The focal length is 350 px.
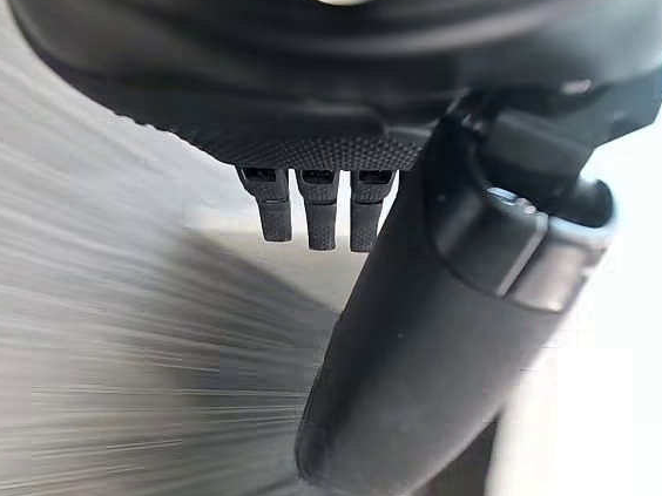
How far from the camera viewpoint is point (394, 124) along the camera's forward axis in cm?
5.3

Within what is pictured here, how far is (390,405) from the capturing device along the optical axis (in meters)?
0.06

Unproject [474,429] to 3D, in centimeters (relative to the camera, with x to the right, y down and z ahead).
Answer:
(2.7, 3.4, 6.1)

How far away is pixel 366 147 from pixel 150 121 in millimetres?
38

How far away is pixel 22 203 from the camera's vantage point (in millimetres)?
611

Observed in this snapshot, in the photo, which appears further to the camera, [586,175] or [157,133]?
[157,133]

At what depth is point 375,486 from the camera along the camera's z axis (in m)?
0.07

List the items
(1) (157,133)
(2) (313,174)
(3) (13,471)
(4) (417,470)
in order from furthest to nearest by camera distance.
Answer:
(1) (157,133)
(3) (13,471)
(2) (313,174)
(4) (417,470)

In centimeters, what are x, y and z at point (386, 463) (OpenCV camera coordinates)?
(1.1, 4.3, 6.6)

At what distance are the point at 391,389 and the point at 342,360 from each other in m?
0.01

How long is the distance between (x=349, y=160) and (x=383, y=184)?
5.0 centimetres

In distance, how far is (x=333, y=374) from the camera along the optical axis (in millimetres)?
67

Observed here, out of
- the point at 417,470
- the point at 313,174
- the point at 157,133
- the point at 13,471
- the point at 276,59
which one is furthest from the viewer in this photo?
the point at 157,133

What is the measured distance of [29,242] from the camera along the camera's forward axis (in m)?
0.62

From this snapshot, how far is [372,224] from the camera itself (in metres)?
0.15

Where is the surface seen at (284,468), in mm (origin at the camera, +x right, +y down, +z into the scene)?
(-162, 777, 1192)

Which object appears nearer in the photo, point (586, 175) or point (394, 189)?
point (586, 175)

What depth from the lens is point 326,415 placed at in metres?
0.07

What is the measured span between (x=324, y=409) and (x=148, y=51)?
2.65 inches

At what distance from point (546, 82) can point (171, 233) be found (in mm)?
893

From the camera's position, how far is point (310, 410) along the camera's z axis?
0.08 m

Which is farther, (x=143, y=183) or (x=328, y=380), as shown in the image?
(x=143, y=183)
